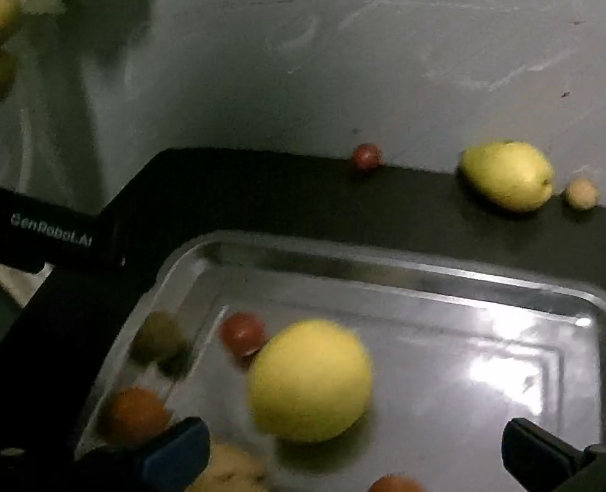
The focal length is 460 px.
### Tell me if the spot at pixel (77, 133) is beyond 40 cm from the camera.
Yes

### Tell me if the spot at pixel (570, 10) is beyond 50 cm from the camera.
No

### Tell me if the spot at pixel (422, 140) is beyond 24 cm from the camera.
Yes

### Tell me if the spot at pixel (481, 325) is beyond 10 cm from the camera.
Yes

